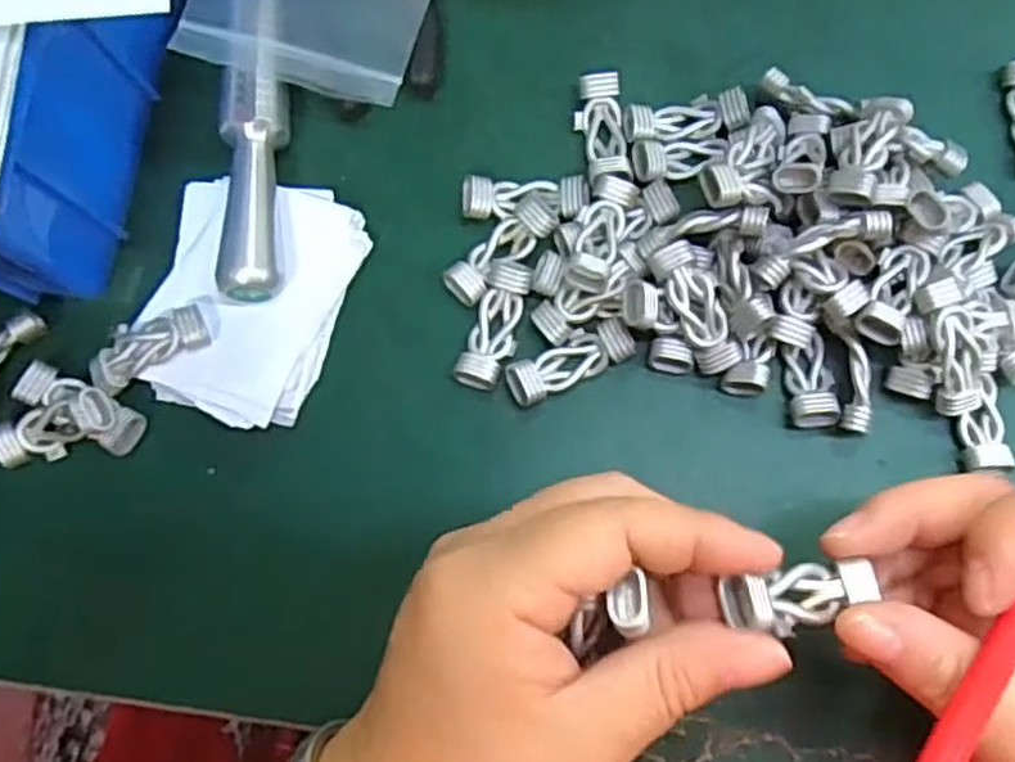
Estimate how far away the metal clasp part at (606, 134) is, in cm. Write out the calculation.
Edges: (591, 73), (606, 175)
Real size: about 3.8 cm
Size in pixels = sqrt((606 - 591)^2 + (175 - 73)^2) = 103 px
Focal length: about 840 px
Distance from the camera = focal length * real size / size in pixels = 840 * 3.8 / 103 = 31.0 cm
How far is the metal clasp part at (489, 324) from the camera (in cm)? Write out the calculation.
Edges: (517, 261), (473, 388)
Real size: about 4.7 cm
Size in pixels = sqrt((517 - 473)^2 + (388 - 261)^2) = 134 px
Distance from the camera = focal length * real size / size in pixels = 840 * 4.7 / 134 = 29.5 cm
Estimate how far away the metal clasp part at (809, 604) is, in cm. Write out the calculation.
Edges: (722, 614), (879, 585)
Real size: about 4.0 cm
Size in pixels = sqrt((879 - 722)^2 + (614 - 585)^2) = 160 px
Distance from the camera = focal length * real size / size in pixels = 840 * 4.0 / 160 = 21.0 cm
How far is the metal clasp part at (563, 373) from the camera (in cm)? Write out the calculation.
Edges: (509, 390), (602, 347)
Real size: about 3.5 cm
Size in pixels = sqrt((602 - 509)^2 + (390 - 347)^2) = 102 px
Distance from the camera = focal length * real size / size in pixels = 840 * 3.5 / 102 = 28.8 cm
